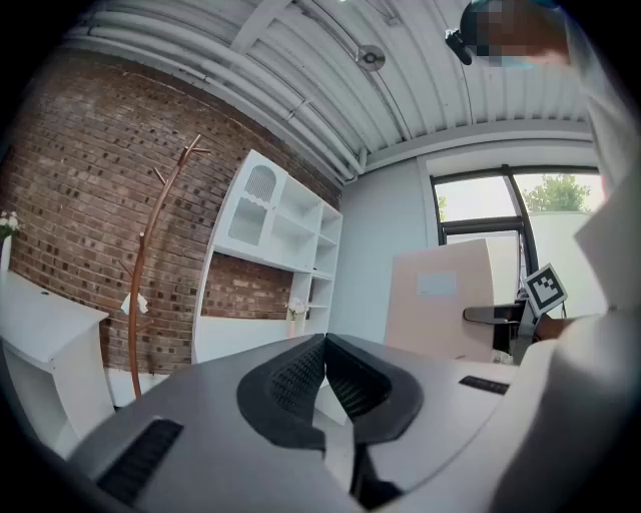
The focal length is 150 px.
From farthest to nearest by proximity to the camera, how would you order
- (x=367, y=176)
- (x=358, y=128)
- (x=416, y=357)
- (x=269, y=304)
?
(x=367, y=176) → (x=358, y=128) → (x=269, y=304) → (x=416, y=357)

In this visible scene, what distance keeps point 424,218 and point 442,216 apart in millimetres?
339

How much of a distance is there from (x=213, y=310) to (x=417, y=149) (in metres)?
2.363

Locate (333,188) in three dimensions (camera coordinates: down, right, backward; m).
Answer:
(-0.911, 0.135, -1.906)

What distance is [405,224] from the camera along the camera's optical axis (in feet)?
4.421

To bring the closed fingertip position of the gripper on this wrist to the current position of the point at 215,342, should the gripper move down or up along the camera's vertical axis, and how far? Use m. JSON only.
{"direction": "down", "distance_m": 0.499}

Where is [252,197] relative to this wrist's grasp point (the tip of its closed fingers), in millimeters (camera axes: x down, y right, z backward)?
(-405, -421, -705)

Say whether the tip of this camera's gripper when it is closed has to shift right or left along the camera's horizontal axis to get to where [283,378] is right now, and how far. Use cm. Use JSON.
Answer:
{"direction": "left", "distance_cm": 2.7}

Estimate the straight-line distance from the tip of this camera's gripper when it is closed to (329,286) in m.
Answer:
1.253

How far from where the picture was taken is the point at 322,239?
1.319 m

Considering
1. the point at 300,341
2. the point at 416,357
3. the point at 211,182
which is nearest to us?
the point at 416,357

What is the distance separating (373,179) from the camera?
173.4cm

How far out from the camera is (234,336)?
0.889 metres

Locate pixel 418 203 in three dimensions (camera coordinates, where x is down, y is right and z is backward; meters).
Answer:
(-0.526, 0.936, -1.301)

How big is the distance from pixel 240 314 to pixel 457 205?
225.9cm

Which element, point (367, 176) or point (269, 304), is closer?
point (269, 304)

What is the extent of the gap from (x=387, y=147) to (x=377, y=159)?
0.210 metres

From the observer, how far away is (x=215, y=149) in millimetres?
878

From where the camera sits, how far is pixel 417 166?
136.9 centimetres

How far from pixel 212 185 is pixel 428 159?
2.040 m

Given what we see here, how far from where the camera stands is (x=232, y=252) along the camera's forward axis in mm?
819

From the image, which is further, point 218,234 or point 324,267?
point 324,267

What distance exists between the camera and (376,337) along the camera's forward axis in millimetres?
1266

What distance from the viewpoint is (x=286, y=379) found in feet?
0.204

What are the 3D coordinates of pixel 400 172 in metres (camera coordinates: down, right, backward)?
(-0.972, 0.887, -1.499)

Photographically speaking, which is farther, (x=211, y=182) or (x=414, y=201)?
(x=414, y=201)

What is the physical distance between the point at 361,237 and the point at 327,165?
0.926m
